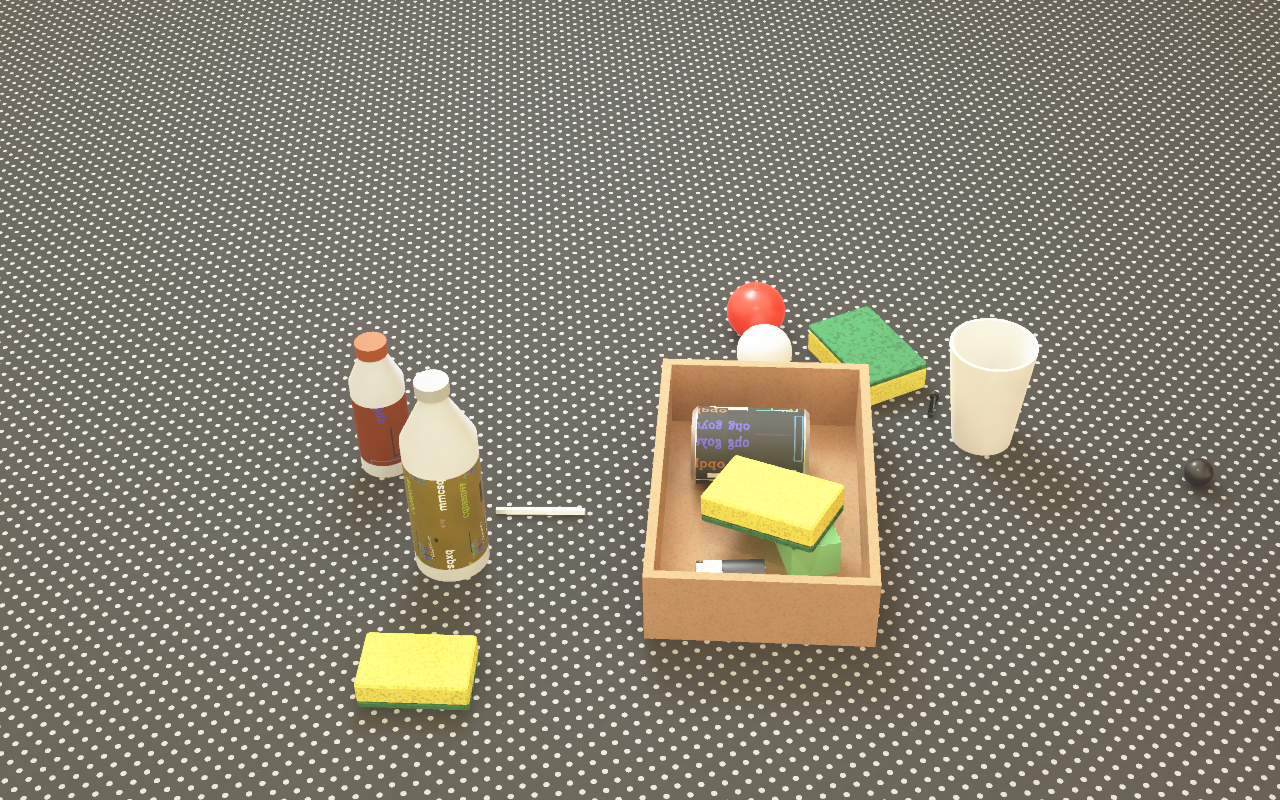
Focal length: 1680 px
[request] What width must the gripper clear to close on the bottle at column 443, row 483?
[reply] 0.2 ft
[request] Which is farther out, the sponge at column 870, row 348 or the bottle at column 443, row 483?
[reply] the sponge
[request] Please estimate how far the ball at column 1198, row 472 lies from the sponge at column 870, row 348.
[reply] 1.1 ft
